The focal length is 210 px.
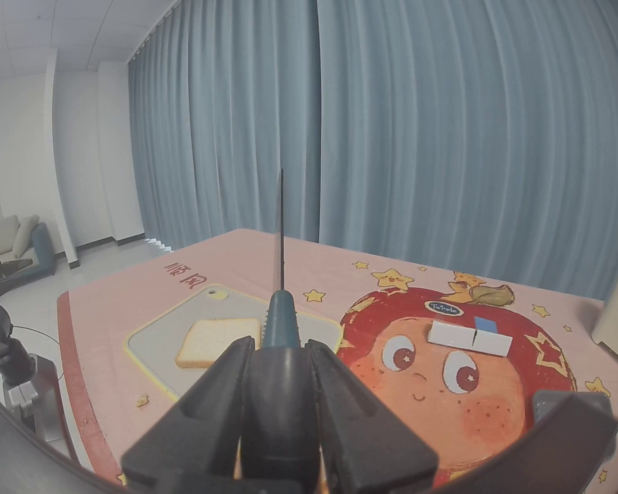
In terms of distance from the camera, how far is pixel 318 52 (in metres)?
0.804

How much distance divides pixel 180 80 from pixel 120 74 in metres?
1.912

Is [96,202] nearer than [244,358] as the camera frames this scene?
No

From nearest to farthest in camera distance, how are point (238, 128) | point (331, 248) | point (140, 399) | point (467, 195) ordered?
point (140, 399)
point (331, 248)
point (467, 195)
point (238, 128)

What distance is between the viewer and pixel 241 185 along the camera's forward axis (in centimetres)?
136.4

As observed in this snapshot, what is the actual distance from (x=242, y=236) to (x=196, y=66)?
164.6 cm

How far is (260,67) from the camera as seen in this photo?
0.970 m

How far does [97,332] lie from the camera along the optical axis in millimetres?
214

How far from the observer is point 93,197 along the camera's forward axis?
206.7 centimetres

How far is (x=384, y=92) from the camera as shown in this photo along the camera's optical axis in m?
0.781

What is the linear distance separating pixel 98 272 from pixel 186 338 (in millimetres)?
2680

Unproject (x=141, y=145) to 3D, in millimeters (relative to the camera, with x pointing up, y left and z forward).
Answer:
(1310, 2139, 2017)

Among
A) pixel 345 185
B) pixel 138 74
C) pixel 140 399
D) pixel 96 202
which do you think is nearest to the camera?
pixel 140 399

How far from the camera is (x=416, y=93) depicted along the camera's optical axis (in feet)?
2.254

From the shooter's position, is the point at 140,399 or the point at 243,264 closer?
the point at 140,399

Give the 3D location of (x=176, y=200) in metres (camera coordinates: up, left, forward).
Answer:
(0.476, 1.355, 1.872)

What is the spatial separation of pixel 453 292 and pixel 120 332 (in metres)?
0.560

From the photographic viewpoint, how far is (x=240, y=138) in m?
1.234

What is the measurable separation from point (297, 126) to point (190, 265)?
0.888 metres

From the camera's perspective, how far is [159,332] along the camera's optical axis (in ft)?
0.794

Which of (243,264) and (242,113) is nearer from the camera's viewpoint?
(243,264)

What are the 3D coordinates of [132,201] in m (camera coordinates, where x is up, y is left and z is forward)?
(0.663, 2.628, 2.454)

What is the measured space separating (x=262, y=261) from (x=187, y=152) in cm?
166.1
